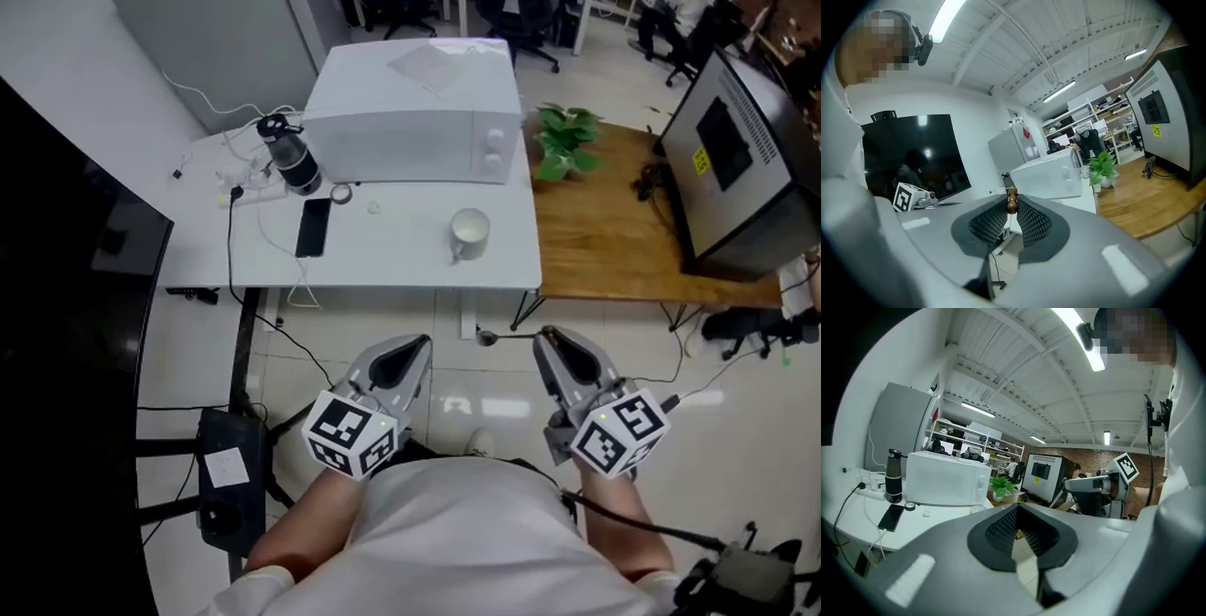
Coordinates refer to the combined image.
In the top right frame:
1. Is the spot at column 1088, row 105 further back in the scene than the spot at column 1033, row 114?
no
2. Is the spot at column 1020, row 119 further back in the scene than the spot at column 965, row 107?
yes
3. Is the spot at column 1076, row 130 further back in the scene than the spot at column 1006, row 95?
no
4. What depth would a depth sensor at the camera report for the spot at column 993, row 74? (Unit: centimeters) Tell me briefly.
Roughly 161 cm.
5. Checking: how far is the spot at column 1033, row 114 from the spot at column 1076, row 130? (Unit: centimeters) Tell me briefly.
The distance is about 243 cm.
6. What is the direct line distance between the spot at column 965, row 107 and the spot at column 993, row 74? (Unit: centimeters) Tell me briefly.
They're about 106 cm apart.
